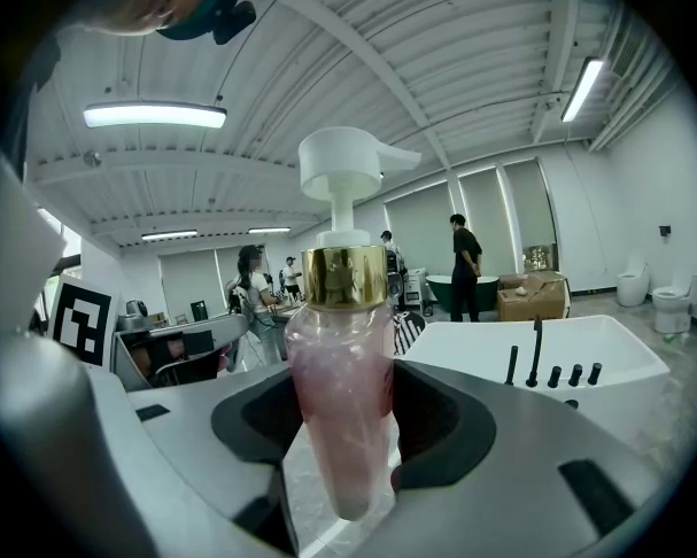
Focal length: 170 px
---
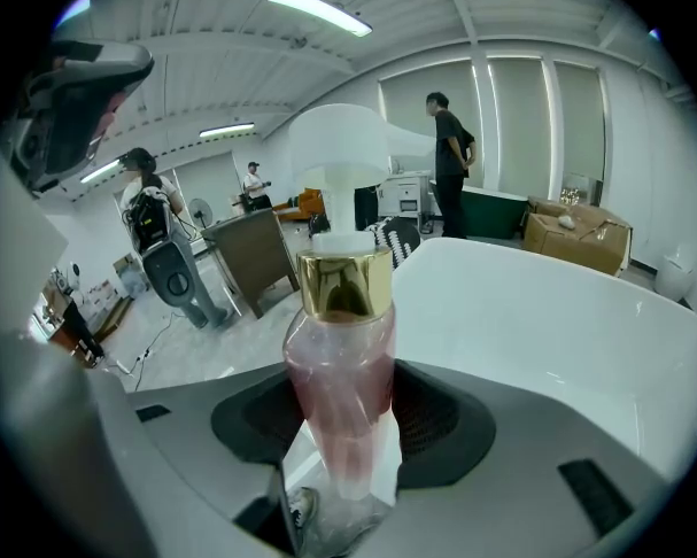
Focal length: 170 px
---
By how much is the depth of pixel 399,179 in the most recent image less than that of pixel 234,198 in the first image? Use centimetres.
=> 54 centimetres
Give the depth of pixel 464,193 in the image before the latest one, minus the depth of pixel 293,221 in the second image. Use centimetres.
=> -131 centimetres
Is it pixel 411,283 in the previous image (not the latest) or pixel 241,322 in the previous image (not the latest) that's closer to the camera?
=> Pixel 241,322 in the previous image (not the latest)
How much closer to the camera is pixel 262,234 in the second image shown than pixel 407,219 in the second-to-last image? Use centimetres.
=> 239 centimetres
